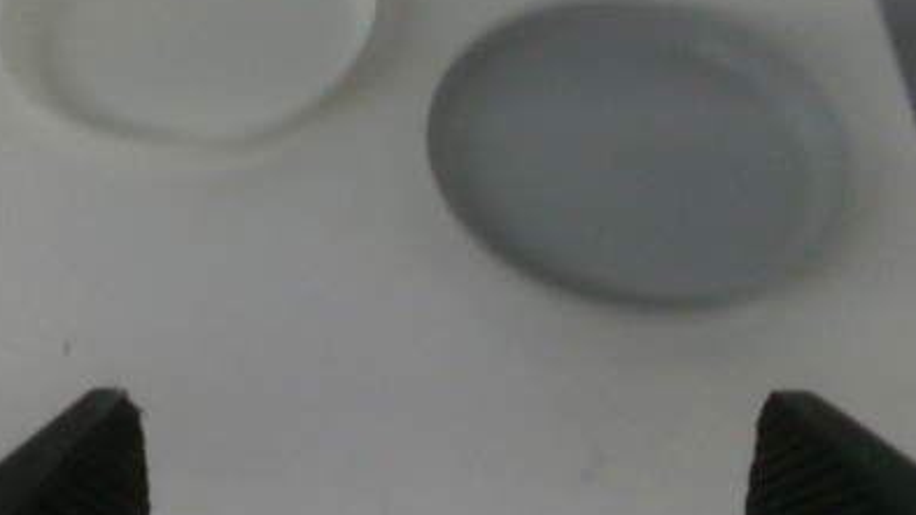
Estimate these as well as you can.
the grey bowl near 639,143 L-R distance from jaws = Right by 10.8 cm
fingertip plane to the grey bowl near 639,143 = 36.7 cm
